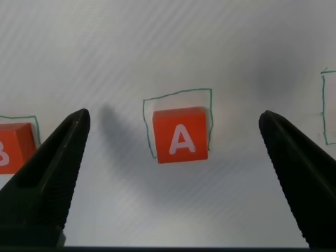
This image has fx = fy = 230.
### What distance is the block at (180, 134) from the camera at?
From the lens, the block at (180, 134) is about 5.0 in away.

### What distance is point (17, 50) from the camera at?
From the lens, point (17, 50) is about 5.0 in away.

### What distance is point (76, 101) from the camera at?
From the lens, point (76, 101) is about 5.4 in away.

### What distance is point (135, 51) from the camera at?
From the lens, point (135, 51) is about 5.1 in away.

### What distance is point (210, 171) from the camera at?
From the lens, point (210, 171) is about 6.0 in away.

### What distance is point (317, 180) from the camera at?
From the lens, point (317, 180) is about 3.2 in away.

